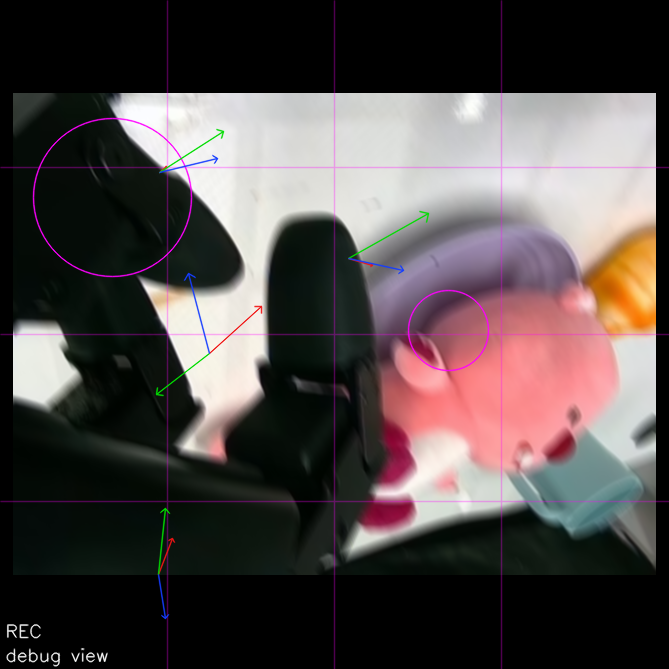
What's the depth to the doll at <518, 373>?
30.2 centimeters
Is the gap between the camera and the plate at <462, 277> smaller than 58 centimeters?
yes
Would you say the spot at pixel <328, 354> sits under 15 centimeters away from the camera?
yes
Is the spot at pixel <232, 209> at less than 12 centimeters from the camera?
no
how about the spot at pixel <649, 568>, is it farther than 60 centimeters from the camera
yes
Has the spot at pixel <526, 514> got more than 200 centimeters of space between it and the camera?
no
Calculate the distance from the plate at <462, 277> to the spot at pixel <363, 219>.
9.1 centimeters
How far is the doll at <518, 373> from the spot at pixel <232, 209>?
17.3 centimeters
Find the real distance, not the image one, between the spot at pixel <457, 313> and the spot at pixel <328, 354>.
22.5 centimeters
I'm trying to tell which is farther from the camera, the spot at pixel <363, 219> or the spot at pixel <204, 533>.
the spot at pixel <363, 219>
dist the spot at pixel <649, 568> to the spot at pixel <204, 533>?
128.5 centimeters
